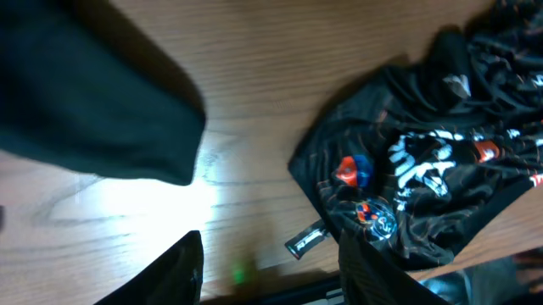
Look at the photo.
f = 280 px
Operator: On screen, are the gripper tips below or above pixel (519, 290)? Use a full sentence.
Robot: In the image, the gripper tips are above pixel (519, 290).
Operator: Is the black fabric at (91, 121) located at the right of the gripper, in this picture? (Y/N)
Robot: N
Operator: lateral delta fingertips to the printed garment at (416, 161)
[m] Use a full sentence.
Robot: Centering the tool tip on the printed garment at (416, 161) calls for a sideways translation of 0.146 meters right.
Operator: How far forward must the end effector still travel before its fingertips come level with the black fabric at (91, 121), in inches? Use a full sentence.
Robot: Moving straight along its axis, the tool tip reaches the level of the black fabric at (91, 121) after 5.2 inches.
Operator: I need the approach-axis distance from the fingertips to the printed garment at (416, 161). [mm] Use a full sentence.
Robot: For the fingertips to be even with the printed garment at (416, 161), the arm must advance 174 millimeters.
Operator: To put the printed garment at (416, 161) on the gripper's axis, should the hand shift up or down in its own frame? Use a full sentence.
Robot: For pointing at the printed garment at (416, 161), the required vertical shift in the tool frame is down.
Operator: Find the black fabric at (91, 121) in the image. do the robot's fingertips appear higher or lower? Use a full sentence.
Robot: The robot's fingertips are lower in the image.
